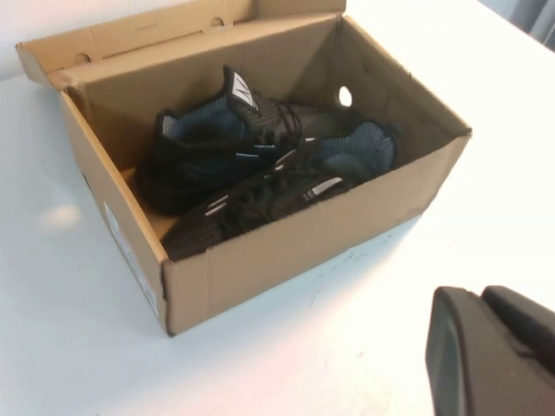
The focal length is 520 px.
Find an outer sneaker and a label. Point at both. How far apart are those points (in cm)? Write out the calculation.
Outer sneaker: at (318, 171), depth ≈ 50.9 cm
Label: at (126, 249), depth ≈ 48.8 cm
Offset in the image plane ≈ 19.5 cm
Depth offset = 50.9 - 48.8 = 2.1 cm
Straight-line distance = sqrt(offset in the image plane^2 + depth offset^2) = sqrt(19.5^2 + 2.1^2) = 19.6 cm
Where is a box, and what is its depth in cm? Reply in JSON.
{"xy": [122, 69], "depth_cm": 49.7}
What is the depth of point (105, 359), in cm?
46.1
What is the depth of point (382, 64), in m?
0.555
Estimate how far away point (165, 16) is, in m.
0.662
